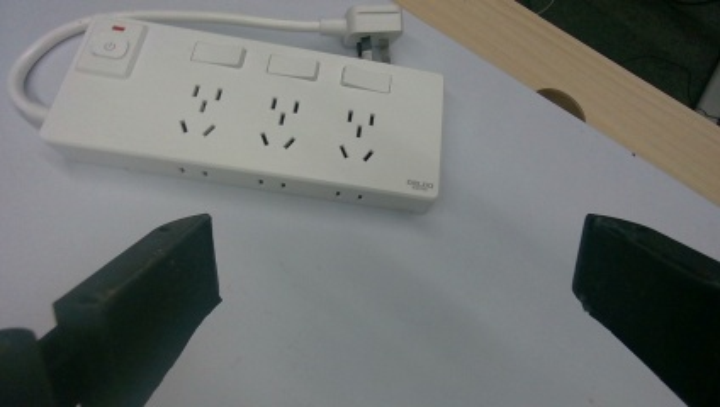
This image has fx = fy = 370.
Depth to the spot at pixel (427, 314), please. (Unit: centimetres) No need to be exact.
20 cm
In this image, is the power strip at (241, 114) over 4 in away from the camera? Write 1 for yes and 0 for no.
1
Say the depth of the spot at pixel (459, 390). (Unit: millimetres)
193 mm
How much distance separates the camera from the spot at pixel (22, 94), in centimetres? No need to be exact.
22 cm
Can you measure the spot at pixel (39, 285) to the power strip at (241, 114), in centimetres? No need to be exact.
14 cm
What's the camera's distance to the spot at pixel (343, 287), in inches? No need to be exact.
8 in
